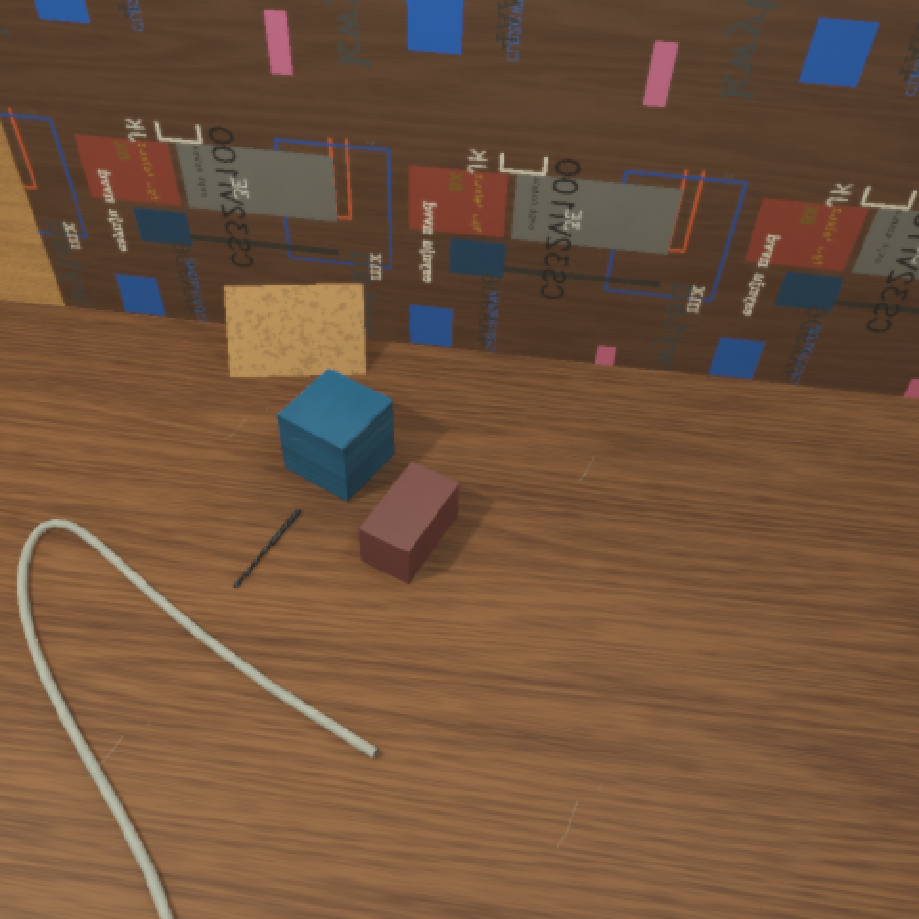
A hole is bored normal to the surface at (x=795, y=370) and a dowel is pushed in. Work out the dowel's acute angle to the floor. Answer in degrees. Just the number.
0
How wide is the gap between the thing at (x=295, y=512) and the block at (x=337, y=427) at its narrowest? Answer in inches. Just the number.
0.8
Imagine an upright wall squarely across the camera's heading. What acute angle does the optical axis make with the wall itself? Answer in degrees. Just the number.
42
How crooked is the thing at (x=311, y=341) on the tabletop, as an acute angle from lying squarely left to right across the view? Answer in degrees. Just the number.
4
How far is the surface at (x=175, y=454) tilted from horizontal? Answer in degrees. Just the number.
0
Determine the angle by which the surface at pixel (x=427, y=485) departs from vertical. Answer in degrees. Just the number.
90
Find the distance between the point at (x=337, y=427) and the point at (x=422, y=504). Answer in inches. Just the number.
2.4
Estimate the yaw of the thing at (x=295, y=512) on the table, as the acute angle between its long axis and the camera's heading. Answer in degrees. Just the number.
26
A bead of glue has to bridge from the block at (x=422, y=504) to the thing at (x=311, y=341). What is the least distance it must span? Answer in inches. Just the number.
4.0
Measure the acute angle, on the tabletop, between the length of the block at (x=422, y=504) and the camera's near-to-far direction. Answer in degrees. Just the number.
27
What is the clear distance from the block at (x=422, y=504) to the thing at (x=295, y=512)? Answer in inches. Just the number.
1.8
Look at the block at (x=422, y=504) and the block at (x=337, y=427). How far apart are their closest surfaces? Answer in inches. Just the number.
1.0
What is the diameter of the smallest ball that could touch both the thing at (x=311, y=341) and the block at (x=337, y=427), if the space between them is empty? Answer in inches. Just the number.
1.6
